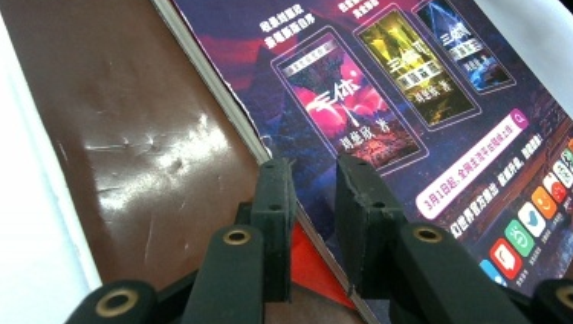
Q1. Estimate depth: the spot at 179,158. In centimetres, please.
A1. 10.8 centimeters.

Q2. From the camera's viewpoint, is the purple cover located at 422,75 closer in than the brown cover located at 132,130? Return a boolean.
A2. False

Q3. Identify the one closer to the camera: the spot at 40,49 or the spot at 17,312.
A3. The spot at 17,312.

